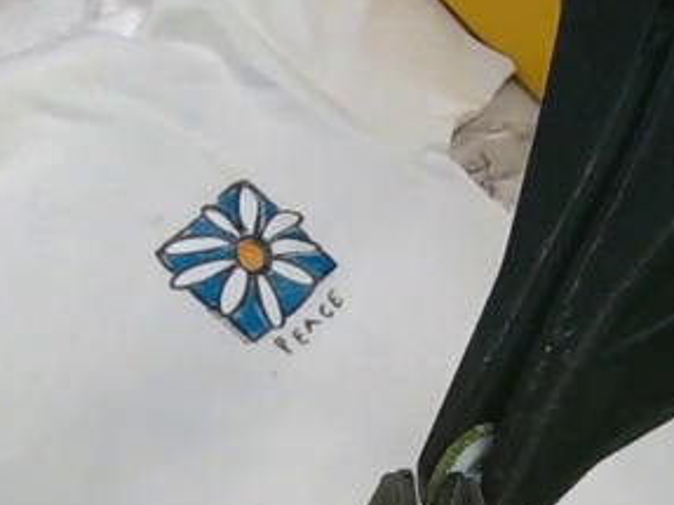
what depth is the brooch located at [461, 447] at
14.9 centimeters.
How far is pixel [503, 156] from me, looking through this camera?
60.2 centimeters.
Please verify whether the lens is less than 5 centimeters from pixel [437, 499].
No.
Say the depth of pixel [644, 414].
16.6 centimeters.
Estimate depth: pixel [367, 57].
60.6 centimeters.
